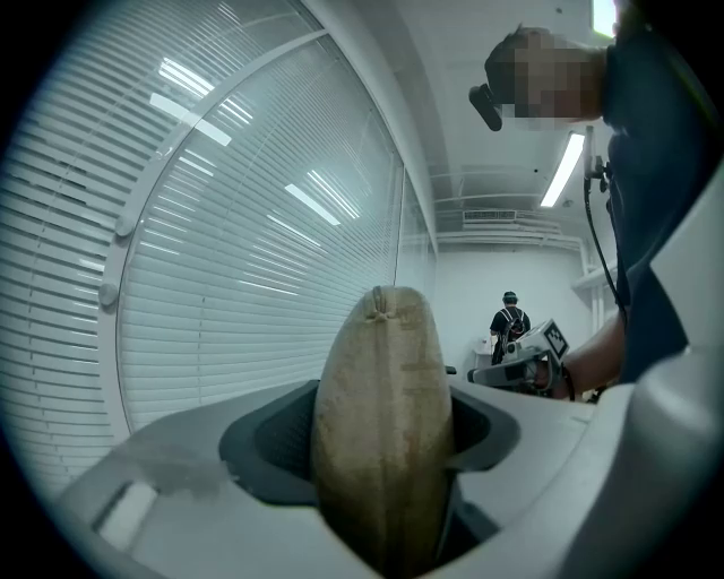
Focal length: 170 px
Input: What's the distance from my viewpoint to the spot at 396,212? Tell me briefly.
Output: Roughly 114.2cm from the viewpoint.
Input: What's the distance from my viewpoint to the spot at 369,217? Tell me briefly.
Output: Roughly 81.5cm from the viewpoint.
Input: What's the distance from my viewpoint to the spot at 455,279? Tell me briefly.
Output: Roughly 316.8cm from the viewpoint.
Input: What's the distance from my viewpoint to the spot at 269,351? Tell me briefly.
Output: Roughly 39.1cm from the viewpoint.
Input: What's the distance from my viewpoint to the spot at 401,242? Tell me briefly.
Output: Roughly 122.6cm from the viewpoint.
Input: What's the distance from my viewpoint to the spot at 468,222? Tell me briefly.
Output: Roughly 265.1cm from the viewpoint.
Input: What's the camera depth reading for the spot at 313,162? Tell me briefly.
Output: It's 47.1cm away.
